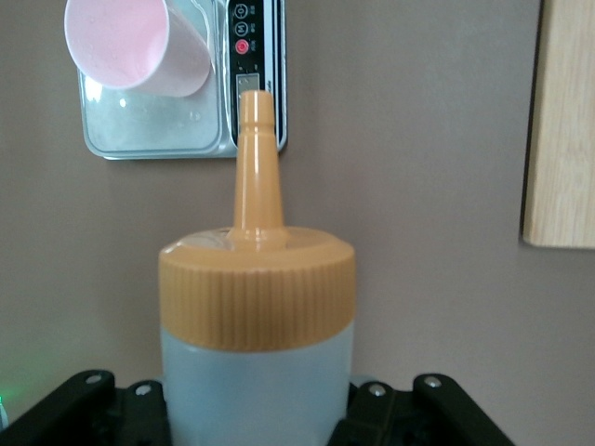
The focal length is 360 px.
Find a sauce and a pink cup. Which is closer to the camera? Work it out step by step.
Sauce: pixel (256, 307), depth ≈ 7.2 cm
Pink cup: pixel (136, 46), depth ≈ 29.1 cm
Comparison: 7.2 < 29.1
Closer: sauce
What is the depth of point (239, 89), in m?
0.32
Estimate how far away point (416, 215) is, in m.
0.32
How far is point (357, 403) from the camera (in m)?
0.11
